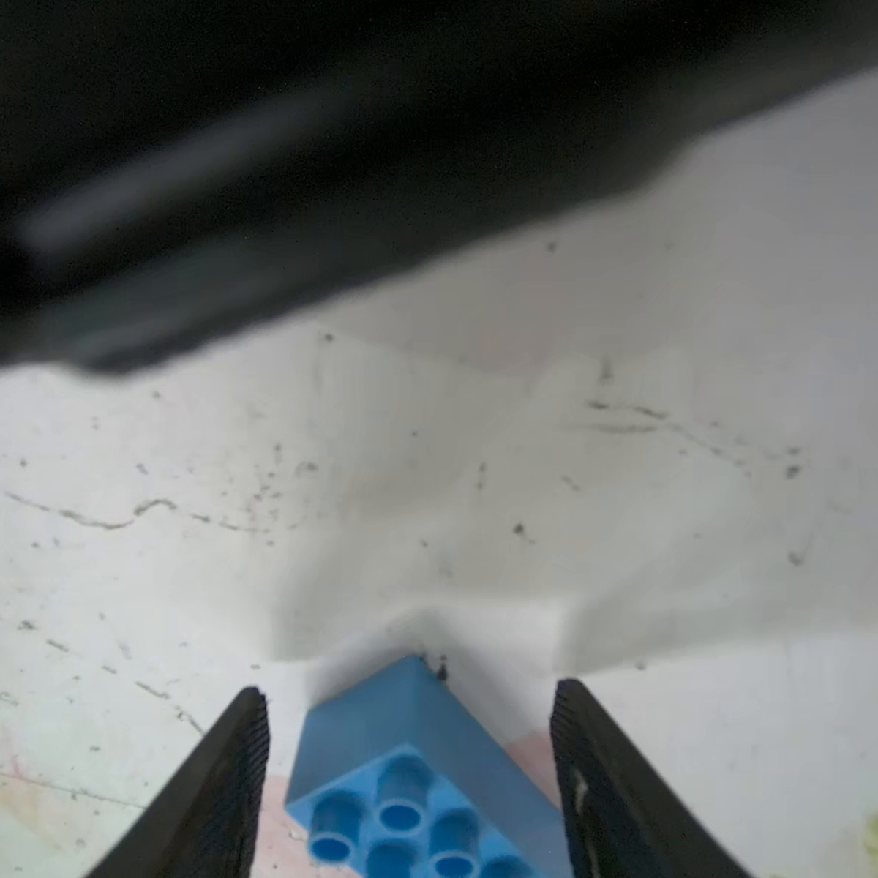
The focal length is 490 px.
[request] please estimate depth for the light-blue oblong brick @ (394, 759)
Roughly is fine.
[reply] 9 cm
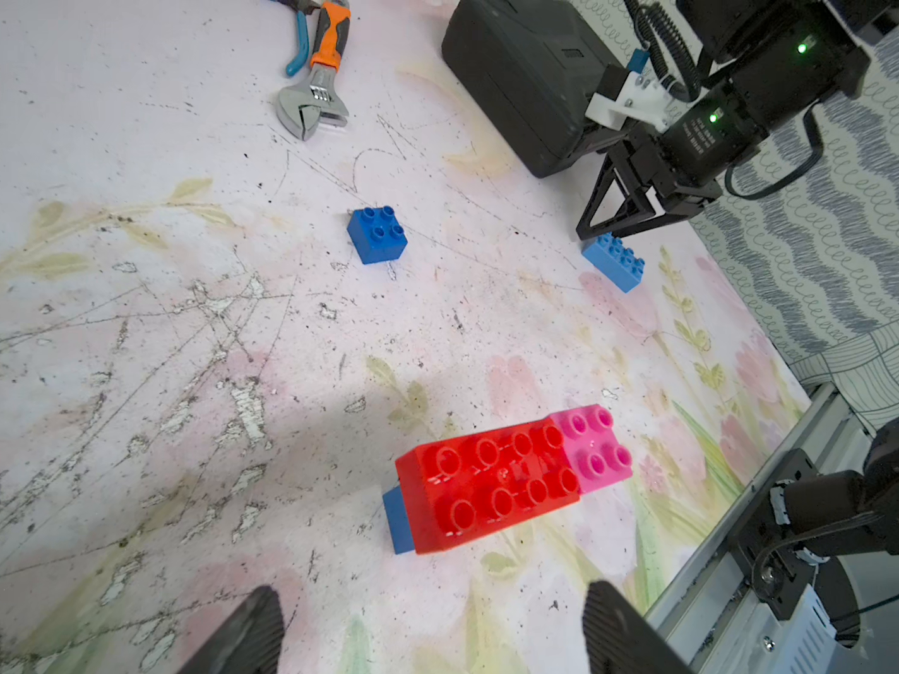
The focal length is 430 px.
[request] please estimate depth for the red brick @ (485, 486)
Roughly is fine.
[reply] 15 cm
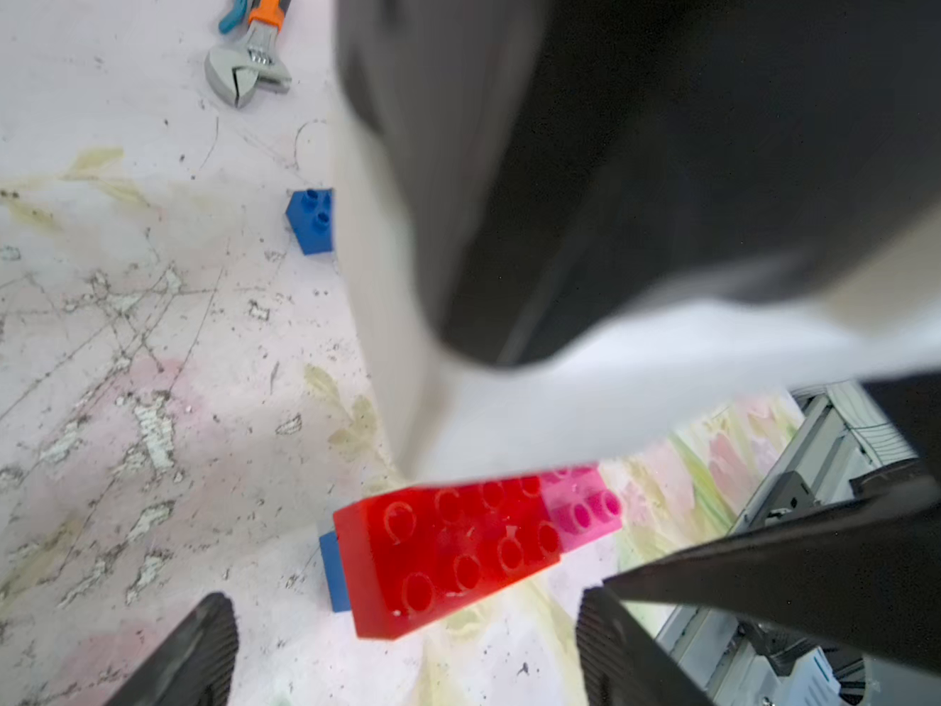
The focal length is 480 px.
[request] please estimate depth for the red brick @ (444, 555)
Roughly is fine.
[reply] 13 cm
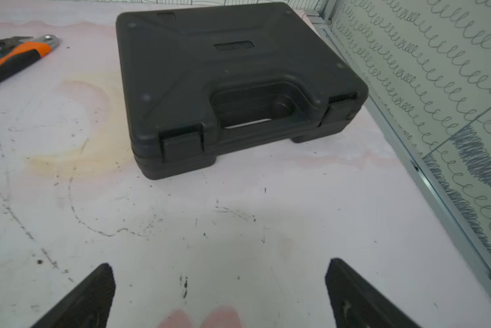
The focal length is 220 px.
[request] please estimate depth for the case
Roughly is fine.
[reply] 20 cm
